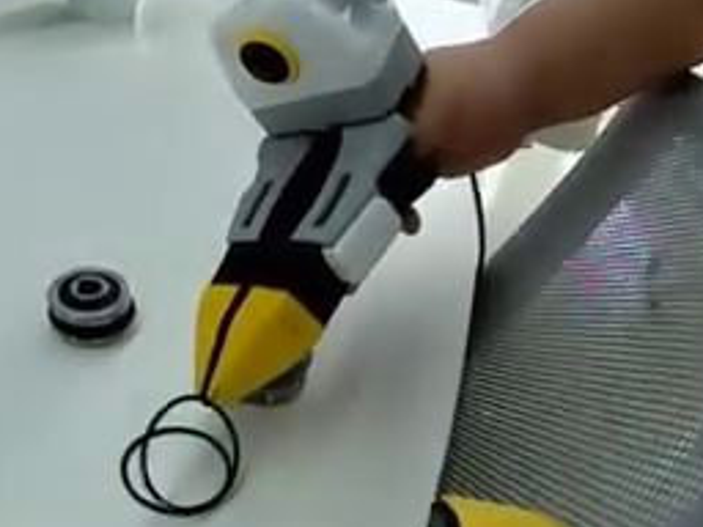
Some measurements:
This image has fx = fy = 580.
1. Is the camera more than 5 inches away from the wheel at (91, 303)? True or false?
True
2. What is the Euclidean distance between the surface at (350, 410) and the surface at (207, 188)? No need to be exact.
Around 8 inches.
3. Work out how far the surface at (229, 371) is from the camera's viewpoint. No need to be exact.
Somewhere near 8 inches.
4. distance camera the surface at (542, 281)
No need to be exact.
Looks like 14 inches.
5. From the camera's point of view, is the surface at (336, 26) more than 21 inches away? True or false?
False
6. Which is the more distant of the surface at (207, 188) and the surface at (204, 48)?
The farther one is the surface at (204, 48).
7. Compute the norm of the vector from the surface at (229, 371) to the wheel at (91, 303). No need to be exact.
Straight line: 4 inches.
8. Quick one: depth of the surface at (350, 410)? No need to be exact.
It's about 11 inches away.
